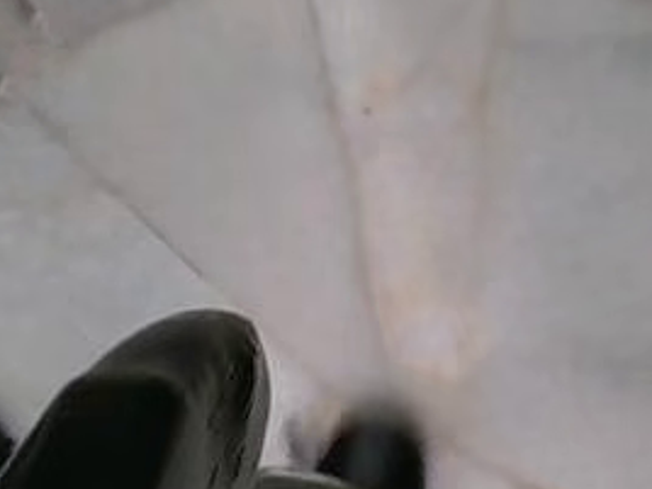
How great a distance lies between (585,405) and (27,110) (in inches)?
16.59

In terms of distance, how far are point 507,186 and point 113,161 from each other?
26.3cm

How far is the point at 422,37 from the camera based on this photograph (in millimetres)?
648

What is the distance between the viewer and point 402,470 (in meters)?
0.614

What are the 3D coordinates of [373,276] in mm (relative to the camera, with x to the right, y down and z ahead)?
(32, 21, 646)

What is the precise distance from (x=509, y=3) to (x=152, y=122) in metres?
0.248

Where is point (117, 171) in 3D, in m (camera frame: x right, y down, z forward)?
(-0.138, -0.048, 0.677)

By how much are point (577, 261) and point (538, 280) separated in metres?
0.028

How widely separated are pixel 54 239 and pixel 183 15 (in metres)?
0.174

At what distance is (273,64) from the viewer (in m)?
0.663

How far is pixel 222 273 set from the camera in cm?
66.2

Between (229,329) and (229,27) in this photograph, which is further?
(229,27)

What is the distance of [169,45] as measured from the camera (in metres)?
0.676

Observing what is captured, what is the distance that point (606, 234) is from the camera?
624 mm

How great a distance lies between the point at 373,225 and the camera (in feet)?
2.123

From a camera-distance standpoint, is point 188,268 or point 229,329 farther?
point 188,268

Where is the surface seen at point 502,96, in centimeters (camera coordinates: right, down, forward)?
(11.4, -9.5, 63.8)

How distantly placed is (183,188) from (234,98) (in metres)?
0.069

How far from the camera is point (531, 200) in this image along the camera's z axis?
63.2 centimetres

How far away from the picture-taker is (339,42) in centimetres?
65.6

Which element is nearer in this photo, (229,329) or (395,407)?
(229,329)
